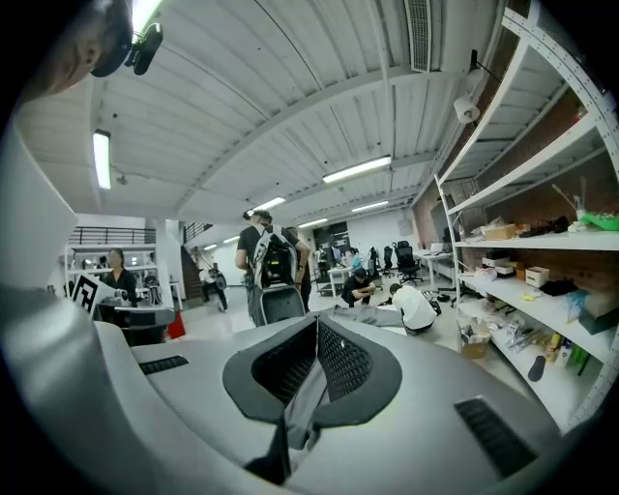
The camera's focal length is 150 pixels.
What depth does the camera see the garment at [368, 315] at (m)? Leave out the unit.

0.765

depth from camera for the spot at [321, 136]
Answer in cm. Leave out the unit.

191.3

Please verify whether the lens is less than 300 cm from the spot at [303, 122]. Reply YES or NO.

YES.

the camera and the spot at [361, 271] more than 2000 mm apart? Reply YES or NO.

YES.

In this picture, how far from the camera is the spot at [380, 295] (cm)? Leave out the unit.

325.2

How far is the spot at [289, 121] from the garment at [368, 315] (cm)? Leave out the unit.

198.8

